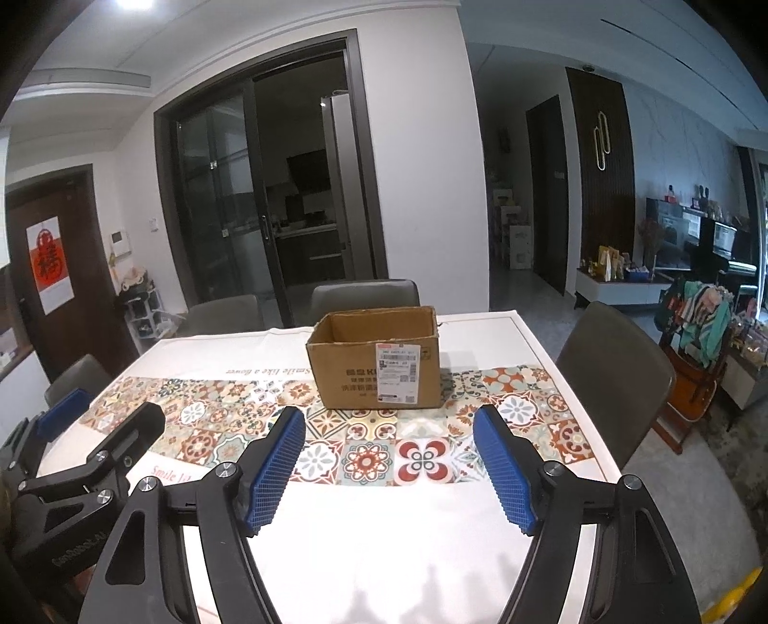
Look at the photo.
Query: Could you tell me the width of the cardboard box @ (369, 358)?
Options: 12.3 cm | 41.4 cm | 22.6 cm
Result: 22.6 cm
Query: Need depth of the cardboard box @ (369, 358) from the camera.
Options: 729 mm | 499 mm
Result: 499 mm
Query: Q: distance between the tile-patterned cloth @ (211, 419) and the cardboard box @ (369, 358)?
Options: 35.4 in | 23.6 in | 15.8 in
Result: 15.8 in
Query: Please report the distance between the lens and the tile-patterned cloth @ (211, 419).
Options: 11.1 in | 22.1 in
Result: 22.1 in
